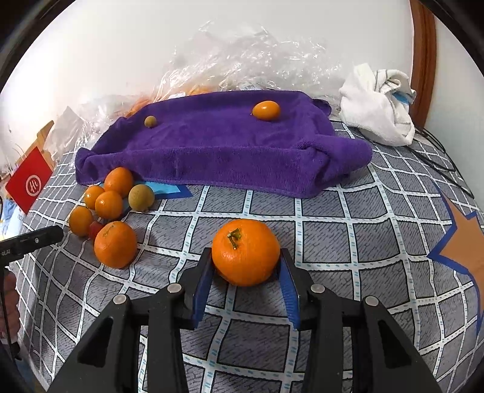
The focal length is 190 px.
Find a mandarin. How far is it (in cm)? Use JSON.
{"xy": [246, 250], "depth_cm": 9.7}
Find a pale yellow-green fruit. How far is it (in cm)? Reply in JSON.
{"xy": [142, 195], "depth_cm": 15.9}
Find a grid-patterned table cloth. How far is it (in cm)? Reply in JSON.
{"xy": [363, 238], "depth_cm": 12.2}
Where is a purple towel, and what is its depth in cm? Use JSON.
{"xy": [209, 139], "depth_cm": 23.7}
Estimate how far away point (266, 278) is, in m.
0.101
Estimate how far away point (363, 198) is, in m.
0.147
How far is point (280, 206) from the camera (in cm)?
15.4
